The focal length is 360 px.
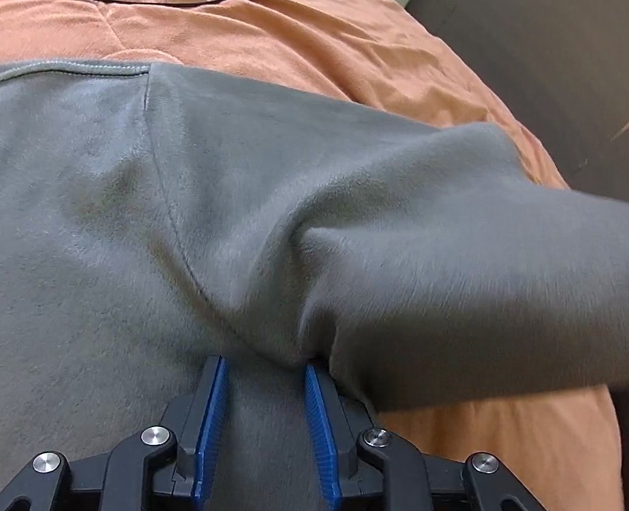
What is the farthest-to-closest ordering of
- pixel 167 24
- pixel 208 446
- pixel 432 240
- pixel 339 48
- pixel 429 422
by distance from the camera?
pixel 339 48 > pixel 167 24 > pixel 429 422 > pixel 432 240 > pixel 208 446

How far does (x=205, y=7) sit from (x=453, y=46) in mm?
1198

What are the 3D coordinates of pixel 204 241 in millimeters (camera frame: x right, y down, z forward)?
(-39, -5, 126)

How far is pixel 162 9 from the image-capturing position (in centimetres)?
20.2

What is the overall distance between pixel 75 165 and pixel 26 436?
107 millimetres

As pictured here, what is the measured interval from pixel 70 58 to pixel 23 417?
19.0cm

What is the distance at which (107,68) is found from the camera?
153 mm

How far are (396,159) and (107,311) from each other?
109 mm

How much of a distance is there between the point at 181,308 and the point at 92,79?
5.37 inches

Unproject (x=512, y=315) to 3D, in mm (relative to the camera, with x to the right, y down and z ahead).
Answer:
(47, 13, 76)

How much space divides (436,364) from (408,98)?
22.6cm

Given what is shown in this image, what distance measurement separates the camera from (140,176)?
130 mm

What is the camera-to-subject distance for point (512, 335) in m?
0.077

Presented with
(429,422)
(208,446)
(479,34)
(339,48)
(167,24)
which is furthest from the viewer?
(479,34)

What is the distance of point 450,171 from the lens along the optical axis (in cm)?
11.7

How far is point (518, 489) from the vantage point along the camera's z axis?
5.6cm

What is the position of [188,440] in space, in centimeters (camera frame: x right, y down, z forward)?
(-2.7, 4.2, 7.1)

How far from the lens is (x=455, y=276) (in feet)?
0.270

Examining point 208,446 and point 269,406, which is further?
point 269,406

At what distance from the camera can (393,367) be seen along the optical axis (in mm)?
97

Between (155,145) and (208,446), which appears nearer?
(208,446)

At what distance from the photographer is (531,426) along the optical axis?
0.159m
